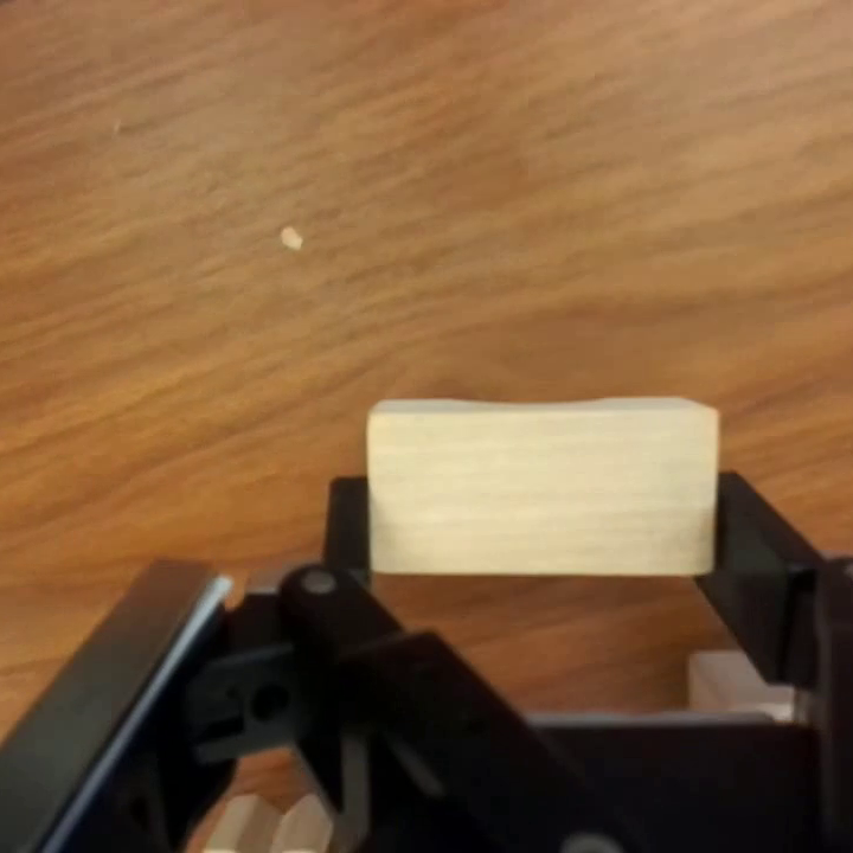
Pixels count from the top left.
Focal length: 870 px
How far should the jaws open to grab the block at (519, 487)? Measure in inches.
1.2 in.
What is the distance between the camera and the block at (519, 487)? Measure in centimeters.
15.7 cm.
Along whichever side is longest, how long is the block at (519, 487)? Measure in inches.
2.4 in.
